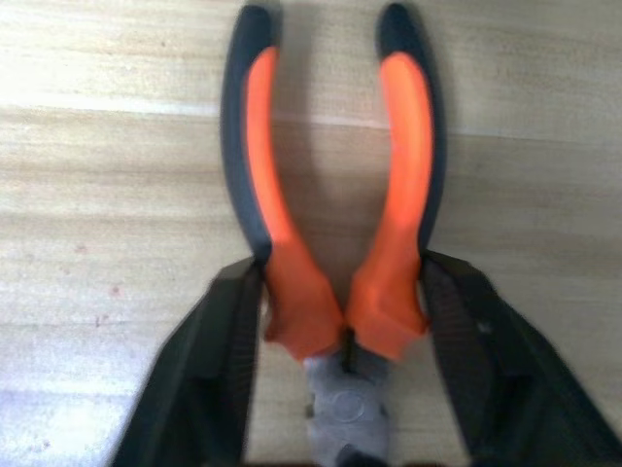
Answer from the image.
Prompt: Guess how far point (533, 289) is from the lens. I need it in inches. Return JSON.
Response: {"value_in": 4.6}

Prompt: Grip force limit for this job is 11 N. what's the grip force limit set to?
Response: The grip force limit is 11 N.

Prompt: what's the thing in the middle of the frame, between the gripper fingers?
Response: It's a pair of pliers with orange and black handles.

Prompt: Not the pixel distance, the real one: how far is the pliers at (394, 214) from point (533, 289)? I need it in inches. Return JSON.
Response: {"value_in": 2.2}

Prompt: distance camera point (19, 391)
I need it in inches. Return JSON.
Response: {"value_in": 4.1}

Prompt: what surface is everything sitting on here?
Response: Light wood-grain surface

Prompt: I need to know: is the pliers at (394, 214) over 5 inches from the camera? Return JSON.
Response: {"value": false}

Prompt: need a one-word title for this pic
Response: Pliers

